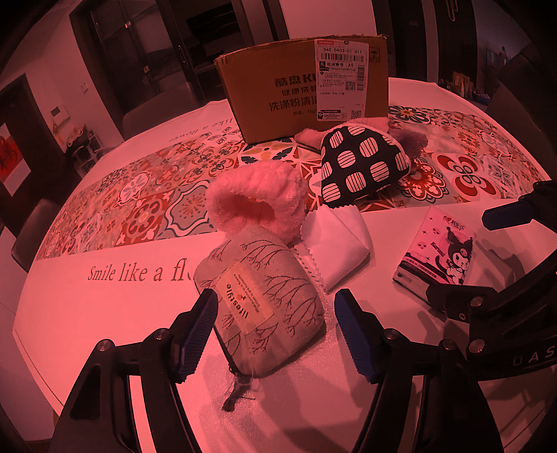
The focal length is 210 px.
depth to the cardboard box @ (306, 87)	23 cm
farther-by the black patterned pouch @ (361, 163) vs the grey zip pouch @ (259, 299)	3 cm
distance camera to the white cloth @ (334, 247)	15 cm
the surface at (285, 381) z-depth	12 cm
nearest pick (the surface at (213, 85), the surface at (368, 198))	the surface at (368, 198)
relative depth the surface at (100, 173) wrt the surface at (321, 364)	40 cm
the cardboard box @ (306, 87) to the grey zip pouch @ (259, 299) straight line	26 cm
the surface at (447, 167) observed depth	20 cm
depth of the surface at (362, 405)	10 cm
